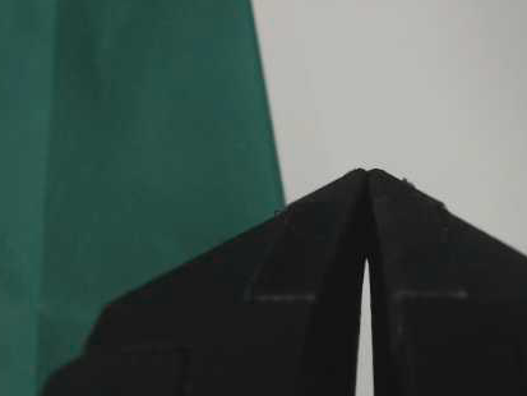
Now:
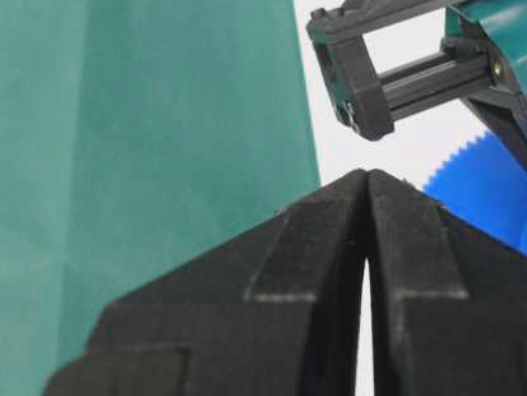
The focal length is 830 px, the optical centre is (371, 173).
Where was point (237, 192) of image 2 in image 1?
[209, 233]
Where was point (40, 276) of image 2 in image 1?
[15, 324]
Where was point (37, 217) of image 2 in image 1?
[10, 264]
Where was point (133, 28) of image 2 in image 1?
[99, 69]
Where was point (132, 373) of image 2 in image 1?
on the gripper
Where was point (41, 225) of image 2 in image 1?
[14, 272]
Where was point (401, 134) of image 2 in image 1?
hidden
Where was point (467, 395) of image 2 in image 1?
on the gripper
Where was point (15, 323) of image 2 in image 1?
out of view
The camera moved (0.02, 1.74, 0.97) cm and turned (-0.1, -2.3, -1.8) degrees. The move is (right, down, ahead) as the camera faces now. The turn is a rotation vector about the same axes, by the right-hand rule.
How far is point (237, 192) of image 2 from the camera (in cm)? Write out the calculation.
Same point in image 1: (209, 233)
Lens distortion: small
With the camera's turn undone = (209, 233) rotated by (0.1, 2.3, 1.8) degrees = (242, 227)
Shift in y = 227 − 192 = 35 px
Pixels from centre = 227 − 173 = 54 px
Depth = (focal length × move down − pixels from centre × move ahead) ÷ shift = (830 × 1.74 − 54 × 0.97) ÷ 35 = (1444.2 − 52.38) ÷ 35 = 1391.82 ÷ 35 = 39.8 cm
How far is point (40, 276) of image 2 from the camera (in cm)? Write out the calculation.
Same point in image 1: (15, 324)
Lens distortion: small
With the camera's turn undone = (15, 324) rotated by (0.1, 2.3, 1.8) degrees = (49, 310)
Shift in y = 310 − 276 = 34 px
Pixels from centre = 310 − 173 = 137 px
Depth = (focal length × move down − pixels from centre × move ahead) ÷ shift = (830 × 1.74 − 137 × 0.97) ÷ 34 = (1444.2 − 132.89) ÷ 34 = 1311.31 ÷ 34 = 38.6 cm
